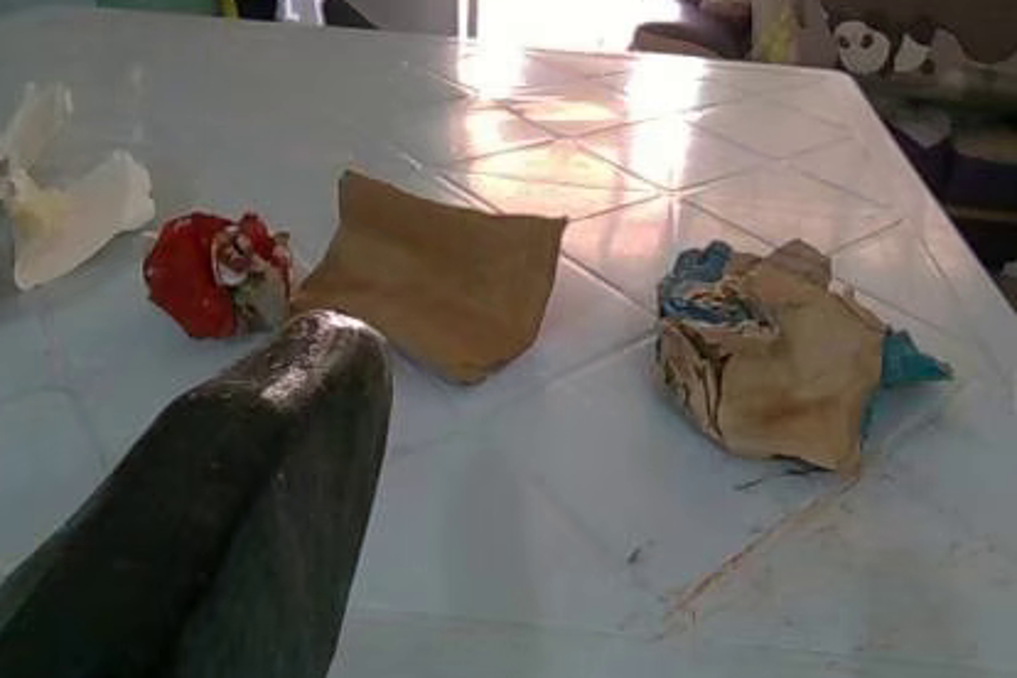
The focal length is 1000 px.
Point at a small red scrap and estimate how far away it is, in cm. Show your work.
Location: (217, 273)
Endpoints: (143, 275), (291, 275)
Apparent span = 291 - 143 = 148 px
Real span ~ 5.0 cm
Depth = focal length * real span / apparent span = 1000 * 5.0 / 148 = 33.8 cm
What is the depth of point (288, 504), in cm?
7.3
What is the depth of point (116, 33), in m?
0.85
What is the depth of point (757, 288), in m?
0.36
